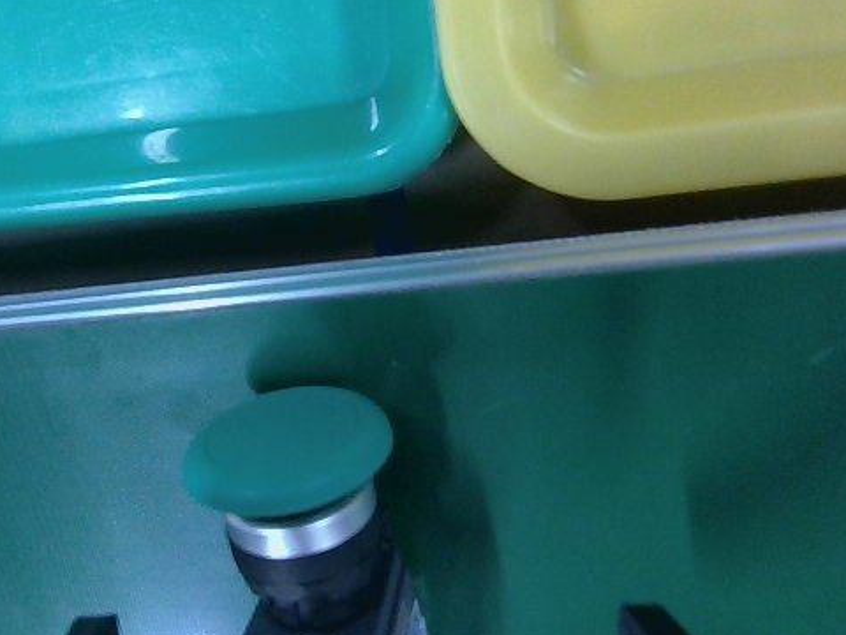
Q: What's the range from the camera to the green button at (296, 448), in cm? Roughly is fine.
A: 15
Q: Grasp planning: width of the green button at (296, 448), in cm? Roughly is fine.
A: 4
